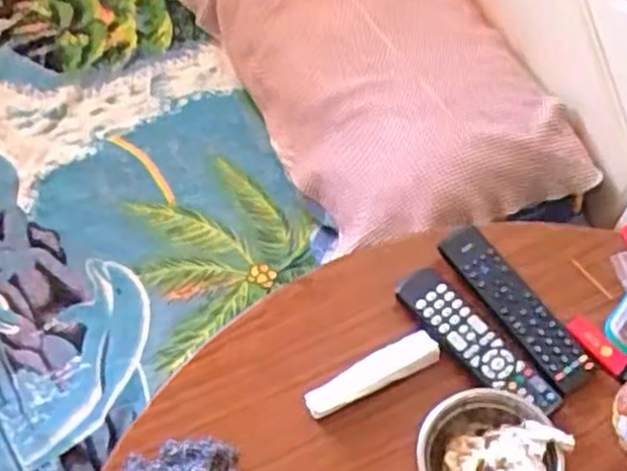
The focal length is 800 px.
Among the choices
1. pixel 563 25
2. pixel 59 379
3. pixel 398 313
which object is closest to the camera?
pixel 398 313

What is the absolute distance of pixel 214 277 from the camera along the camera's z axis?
1087mm

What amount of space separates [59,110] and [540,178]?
0.686 metres

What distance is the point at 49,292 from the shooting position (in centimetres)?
108.3

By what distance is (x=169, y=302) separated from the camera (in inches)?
42.17

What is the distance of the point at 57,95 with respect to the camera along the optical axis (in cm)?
119.7

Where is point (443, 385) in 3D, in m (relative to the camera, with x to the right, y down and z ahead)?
(0.122, 0.141, 0.725)

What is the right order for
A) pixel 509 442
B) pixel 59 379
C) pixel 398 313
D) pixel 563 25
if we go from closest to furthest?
pixel 509 442, pixel 398 313, pixel 59 379, pixel 563 25

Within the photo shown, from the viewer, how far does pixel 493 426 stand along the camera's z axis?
0.694 m

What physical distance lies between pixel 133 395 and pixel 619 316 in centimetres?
59.6

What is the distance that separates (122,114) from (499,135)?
1.804 ft

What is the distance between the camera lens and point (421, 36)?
3.403ft

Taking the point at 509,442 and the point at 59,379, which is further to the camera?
the point at 59,379

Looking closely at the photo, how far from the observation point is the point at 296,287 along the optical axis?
0.775 m

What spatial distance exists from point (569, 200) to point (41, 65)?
30.92 inches

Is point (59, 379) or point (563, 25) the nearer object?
point (59, 379)

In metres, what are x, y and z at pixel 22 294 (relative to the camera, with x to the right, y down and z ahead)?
(-0.377, 0.082, 1.082)

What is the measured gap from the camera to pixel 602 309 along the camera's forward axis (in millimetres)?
763

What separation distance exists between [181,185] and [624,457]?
725 mm

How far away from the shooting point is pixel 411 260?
0.783 m

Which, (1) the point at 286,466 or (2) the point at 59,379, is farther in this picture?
(2) the point at 59,379

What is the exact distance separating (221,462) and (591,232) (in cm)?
43.1

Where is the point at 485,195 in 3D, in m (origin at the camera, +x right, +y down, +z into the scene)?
(0.215, -0.047, 0.978)
